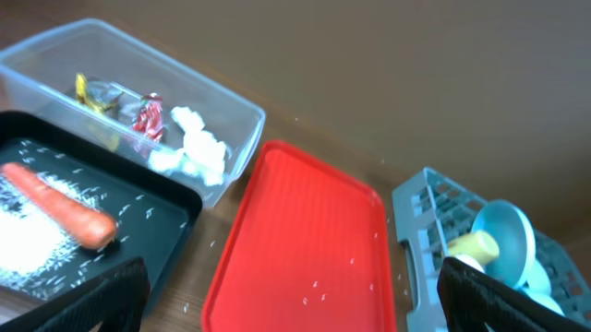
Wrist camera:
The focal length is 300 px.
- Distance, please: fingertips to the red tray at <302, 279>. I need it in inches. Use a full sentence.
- The distance separating the red tray at <302, 279> from the fingertips is 15.3 in.
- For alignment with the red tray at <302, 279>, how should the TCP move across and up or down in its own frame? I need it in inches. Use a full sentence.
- In gripper coordinates, pointing the fingers straight at the red tray at <302, 279> calls for a shift of 0.4 in right and 11.2 in down.
